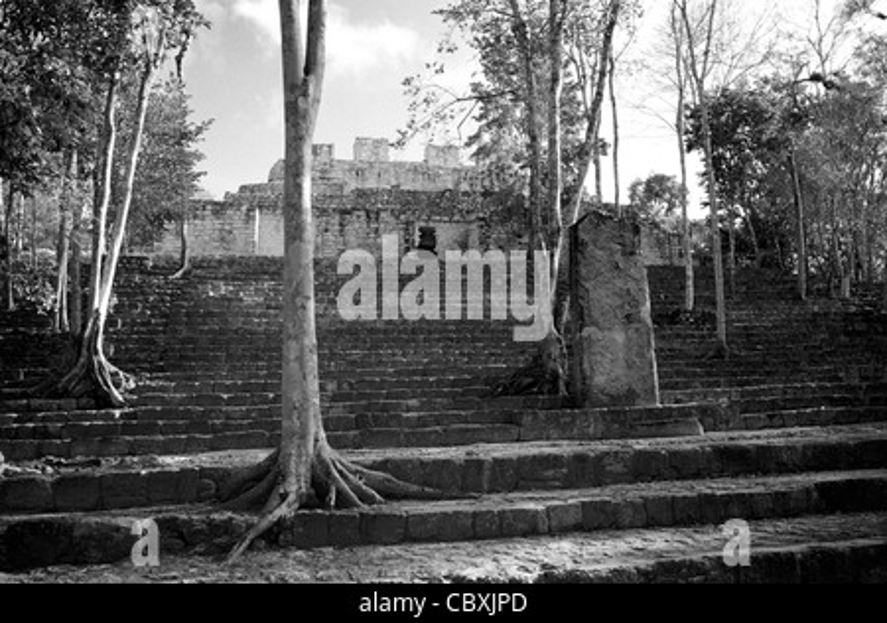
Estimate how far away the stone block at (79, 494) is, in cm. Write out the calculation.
Edge pixels: (53, 492), (99, 492)
Actual size: about 33.4 cm
Size in the image = 99 - 53 = 46 px
Focal length: about 680 px
Depth = focal length * actual size / size in the image = 680 * 33.4 / 46 = 493.7 cm
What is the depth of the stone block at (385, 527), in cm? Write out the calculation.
Edge pixels: (360, 528), (405, 528)
Actual size: about 28.5 cm
Size in the image = 405 - 360 = 45 px
Depth = focal length * actual size / size in the image = 680 * 28.5 / 45 = 430.7 cm
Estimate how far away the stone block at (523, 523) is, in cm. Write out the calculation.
Edge pixels: (500, 523), (547, 519)
Actual size: about 30.8 cm
Size in the image = sqrt((547 - 500)^2 + (523 - 519)^2) = 47 px
Depth = focal length * actual size / size in the image = 680 * 30.8 / 47 = 445.6 cm
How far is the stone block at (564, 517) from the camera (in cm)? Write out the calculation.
Edge pixels: (548, 517), (581, 517)
Actual size: about 22.2 cm
Size in the image = 581 - 548 = 33 px
Depth = focal length * actual size / size in the image = 680 * 22.2 / 33 = 457.5 cm
